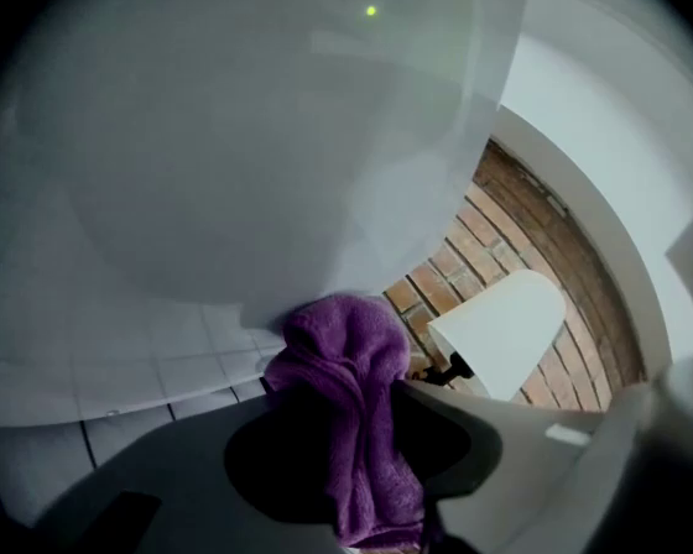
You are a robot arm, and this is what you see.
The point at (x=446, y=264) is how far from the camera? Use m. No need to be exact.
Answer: 0.35 metres
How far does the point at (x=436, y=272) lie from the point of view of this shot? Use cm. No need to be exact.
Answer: 35 centimetres
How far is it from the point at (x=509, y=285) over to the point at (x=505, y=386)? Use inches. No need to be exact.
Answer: 5 inches
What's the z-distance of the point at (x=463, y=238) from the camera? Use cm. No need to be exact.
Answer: 36 centimetres
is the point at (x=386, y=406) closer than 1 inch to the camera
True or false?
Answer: false
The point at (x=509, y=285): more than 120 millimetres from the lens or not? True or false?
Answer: true
